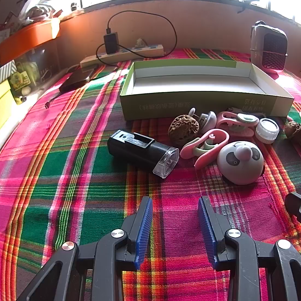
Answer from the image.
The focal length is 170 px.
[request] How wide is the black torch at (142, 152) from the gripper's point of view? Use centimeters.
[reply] 2.6
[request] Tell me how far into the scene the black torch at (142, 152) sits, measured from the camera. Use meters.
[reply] 0.139
